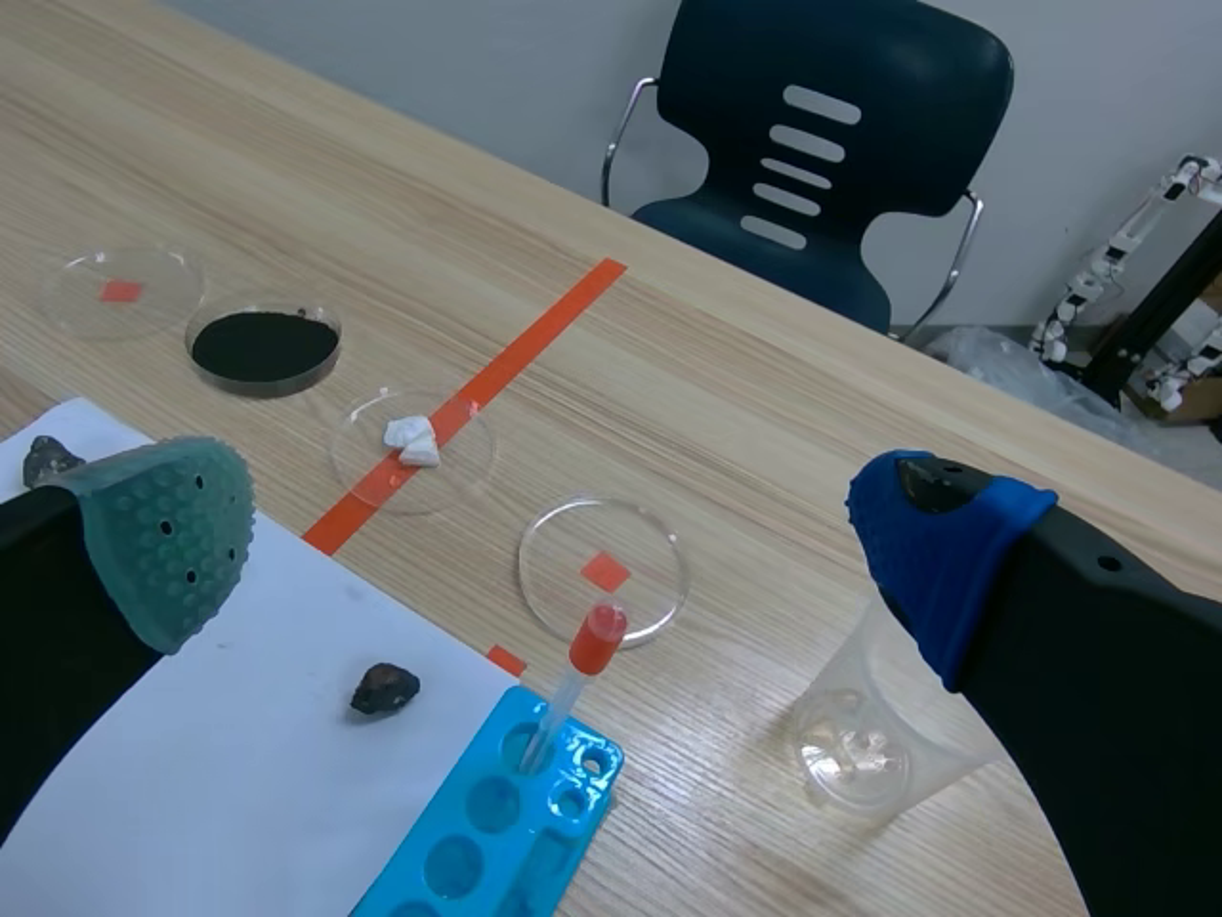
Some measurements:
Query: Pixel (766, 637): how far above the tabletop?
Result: 0.0 cm.
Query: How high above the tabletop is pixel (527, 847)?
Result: 7.3 cm.
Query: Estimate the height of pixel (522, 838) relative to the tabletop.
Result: 7.3 cm.
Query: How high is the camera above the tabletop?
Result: 34.3 cm.
